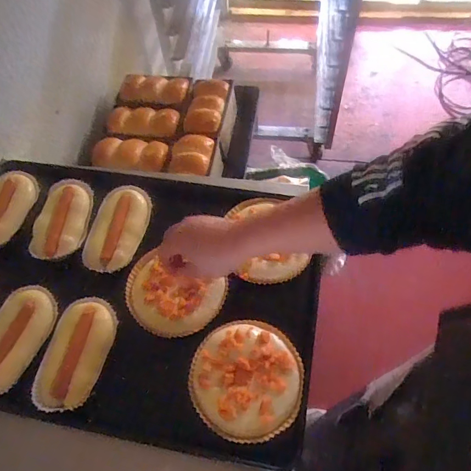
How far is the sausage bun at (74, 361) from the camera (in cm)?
56.2
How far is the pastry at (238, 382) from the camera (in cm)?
53.2
